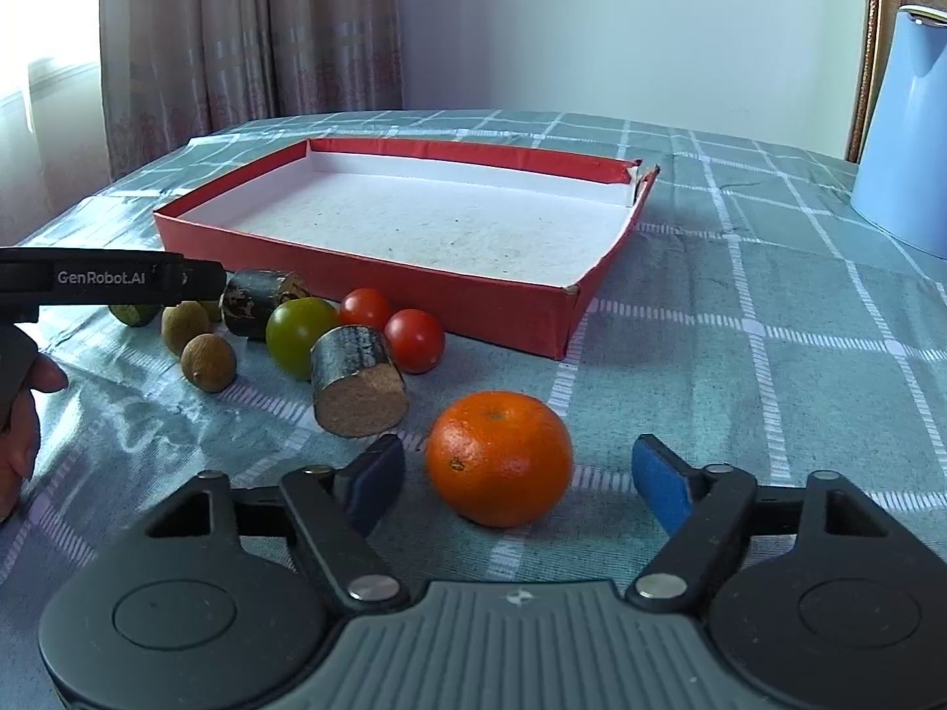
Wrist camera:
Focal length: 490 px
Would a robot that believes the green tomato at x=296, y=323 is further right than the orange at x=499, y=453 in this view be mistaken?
yes
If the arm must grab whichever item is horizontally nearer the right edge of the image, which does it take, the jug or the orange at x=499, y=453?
the jug
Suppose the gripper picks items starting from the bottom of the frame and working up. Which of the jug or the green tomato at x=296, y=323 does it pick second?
the jug
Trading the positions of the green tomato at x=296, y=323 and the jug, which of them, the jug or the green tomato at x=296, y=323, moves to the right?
the green tomato
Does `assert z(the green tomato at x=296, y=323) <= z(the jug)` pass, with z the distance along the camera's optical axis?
yes
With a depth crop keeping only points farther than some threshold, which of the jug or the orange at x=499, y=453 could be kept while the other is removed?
the jug
